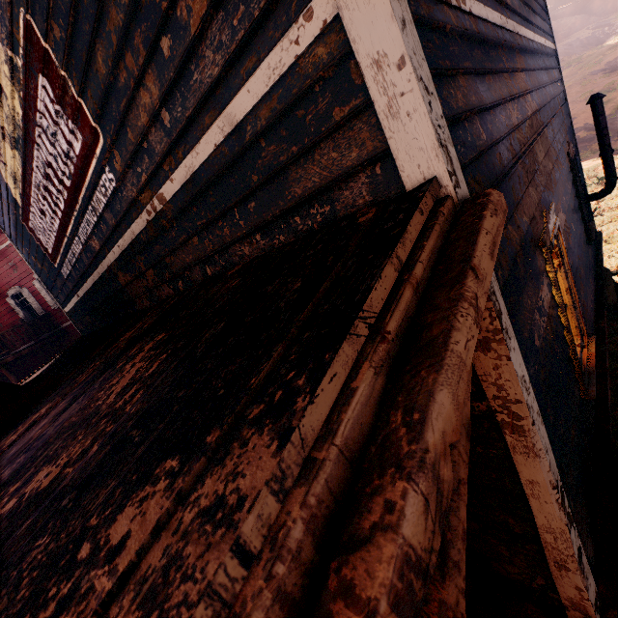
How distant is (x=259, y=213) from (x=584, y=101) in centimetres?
3014

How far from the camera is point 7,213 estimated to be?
6.50 metres

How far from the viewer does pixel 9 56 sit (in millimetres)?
2979

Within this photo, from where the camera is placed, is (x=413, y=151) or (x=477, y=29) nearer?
(x=413, y=151)

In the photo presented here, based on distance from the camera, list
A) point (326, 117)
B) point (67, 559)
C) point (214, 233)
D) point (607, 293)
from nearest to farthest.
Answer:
point (67, 559)
point (326, 117)
point (214, 233)
point (607, 293)

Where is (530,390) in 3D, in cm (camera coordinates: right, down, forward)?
(119, 44, 166)

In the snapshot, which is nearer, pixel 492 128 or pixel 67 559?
pixel 67 559

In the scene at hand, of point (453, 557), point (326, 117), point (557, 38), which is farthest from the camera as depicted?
point (557, 38)

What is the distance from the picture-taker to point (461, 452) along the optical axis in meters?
0.78

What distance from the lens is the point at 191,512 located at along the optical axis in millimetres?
644

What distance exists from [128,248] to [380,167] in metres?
3.27

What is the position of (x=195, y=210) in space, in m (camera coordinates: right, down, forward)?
(-0.90, -0.78, 2.45)

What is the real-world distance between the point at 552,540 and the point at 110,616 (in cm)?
247

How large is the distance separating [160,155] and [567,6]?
5331cm

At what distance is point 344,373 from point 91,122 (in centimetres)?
332

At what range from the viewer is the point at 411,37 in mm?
1179

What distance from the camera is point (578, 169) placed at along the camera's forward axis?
6203 millimetres

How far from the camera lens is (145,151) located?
246 cm

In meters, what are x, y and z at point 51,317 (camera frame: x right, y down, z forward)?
(-11.84, 0.38, 14.22)

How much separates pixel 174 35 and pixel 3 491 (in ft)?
8.40

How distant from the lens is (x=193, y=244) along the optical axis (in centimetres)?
273

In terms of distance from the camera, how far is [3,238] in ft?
42.9

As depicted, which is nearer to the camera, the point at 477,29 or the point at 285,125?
the point at 285,125
